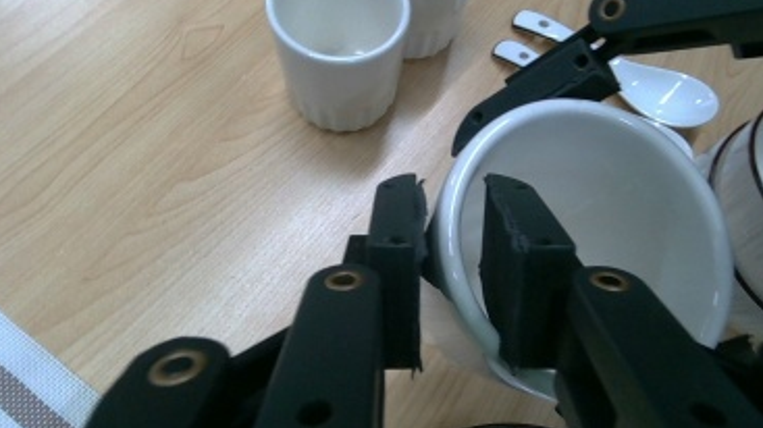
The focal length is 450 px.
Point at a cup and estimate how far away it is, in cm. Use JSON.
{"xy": [337, 11], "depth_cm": 22.9}
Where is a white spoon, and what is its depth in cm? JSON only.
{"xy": [662, 92], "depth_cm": 27.8}
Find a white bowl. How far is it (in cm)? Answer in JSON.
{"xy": [618, 183], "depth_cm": 10.4}
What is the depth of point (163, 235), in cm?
22.0
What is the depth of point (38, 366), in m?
0.20
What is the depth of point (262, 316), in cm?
21.6
